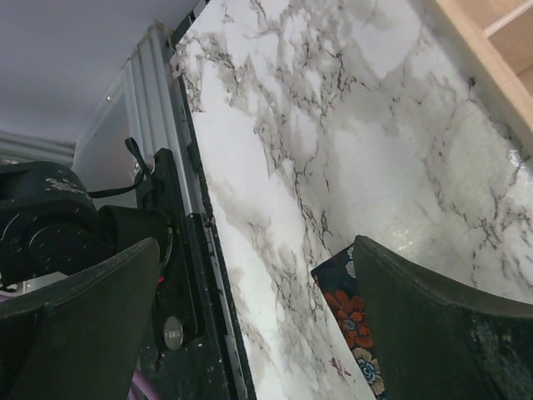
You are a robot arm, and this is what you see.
### left/right distance from the fingertips to the fabric near (334, 275)
A) right by 4.3 cm B) left by 4.3 cm
A) right by 4.3 cm

### How far must the jaws travel forward to reach the level of the fabric near (334, 275)?
0.5 cm.

